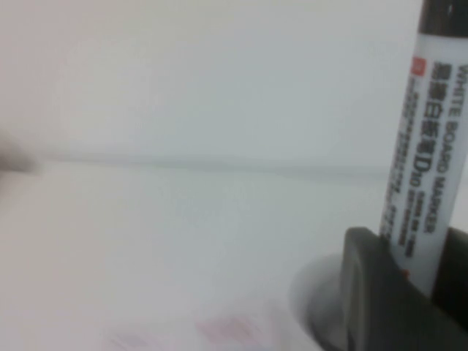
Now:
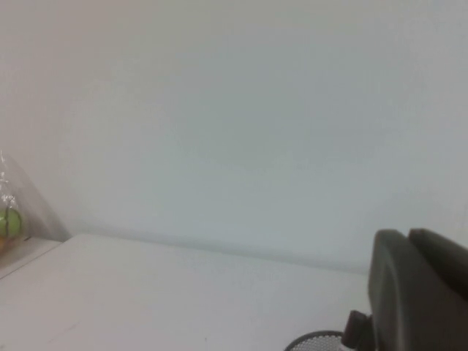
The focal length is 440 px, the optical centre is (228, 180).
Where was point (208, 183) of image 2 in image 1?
[178, 94]
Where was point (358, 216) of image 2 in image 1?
[352, 114]
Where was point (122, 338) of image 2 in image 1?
[106, 273]
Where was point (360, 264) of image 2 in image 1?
[355, 166]
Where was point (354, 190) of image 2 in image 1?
[347, 85]
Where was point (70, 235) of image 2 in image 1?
[35, 165]
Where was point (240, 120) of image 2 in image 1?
[207, 11]
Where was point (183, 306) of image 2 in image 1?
[168, 231]
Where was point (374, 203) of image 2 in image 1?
[371, 98]
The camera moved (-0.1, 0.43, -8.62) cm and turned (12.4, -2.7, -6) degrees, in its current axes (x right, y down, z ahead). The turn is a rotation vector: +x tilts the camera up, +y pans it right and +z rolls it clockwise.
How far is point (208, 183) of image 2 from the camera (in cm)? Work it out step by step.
In image 1: (178, 94)
Lens distortion: small
Without the rotation = (178, 94) rotated by (-12.4, 2.7, 6) degrees = (204, 187)
Shift in x = 204 - 208 = -4 px, too small to triangulate
Estimated depth ≈ 78.9 cm
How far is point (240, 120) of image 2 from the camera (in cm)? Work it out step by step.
In image 1: (207, 11)
Lens distortion: small
Without the rotation = (207, 11) rotated by (-12.4, 2.7, 6) degrees = (240, 113)
Shift in y = 113 - 120 = -7 px, too small to triangulate
Estimated depth ≈ 69.9 cm
